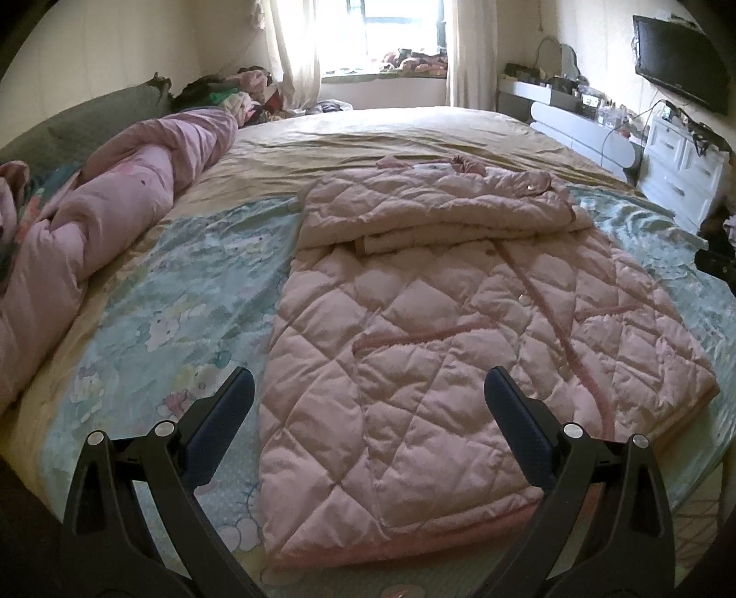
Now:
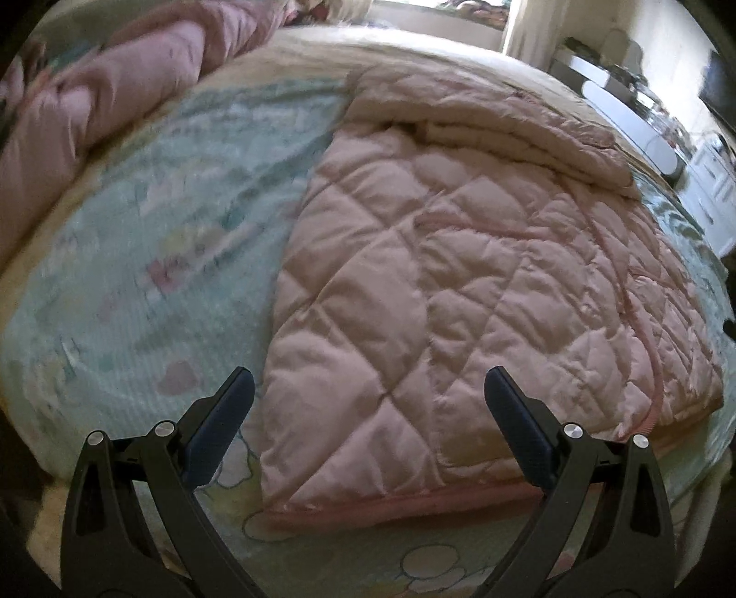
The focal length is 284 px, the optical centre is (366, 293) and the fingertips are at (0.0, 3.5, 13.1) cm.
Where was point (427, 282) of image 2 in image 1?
[364, 398]
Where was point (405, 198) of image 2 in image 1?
[346, 328]
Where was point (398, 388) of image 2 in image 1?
[345, 478]
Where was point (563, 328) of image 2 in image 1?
[481, 411]
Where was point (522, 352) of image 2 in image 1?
[440, 440]
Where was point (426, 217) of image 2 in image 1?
[362, 342]
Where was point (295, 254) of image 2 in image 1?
[267, 392]
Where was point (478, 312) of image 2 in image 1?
[401, 416]
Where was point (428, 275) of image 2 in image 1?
[363, 393]
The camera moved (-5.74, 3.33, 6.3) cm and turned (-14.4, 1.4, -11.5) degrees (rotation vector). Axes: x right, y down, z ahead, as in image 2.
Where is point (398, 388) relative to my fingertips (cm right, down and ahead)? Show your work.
Match in image 1: (345, 478)
Lens distortion: too large to triangulate
Depth by eye ≈ 12.9 cm
Right of the camera ≈ 1.5 cm
Down from the camera ≈ 4.5 cm
Offset = (right, down, depth) − fingertips = (1.5, 4.5, 12.9) − (0.0, 3.5, 13.1) = (1.5, 1.0, -0.2) cm
Is that point where the fingertips would close? yes
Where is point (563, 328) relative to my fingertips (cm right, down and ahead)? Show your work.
Match in image 1: (481, 411)
Lens distortion: too large to triangulate
Depth by eye ≈ 15.2 cm
Right of the camera ≈ 12.9 cm
Down from the camera ≈ 2.3 cm
Offset = (right, down, depth) − fingertips = (12.9, 2.3, 15.2) − (0.0, 3.5, 13.1) = (12.9, -1.2, 2.1) cm
Is that point where the fingertips would close? no
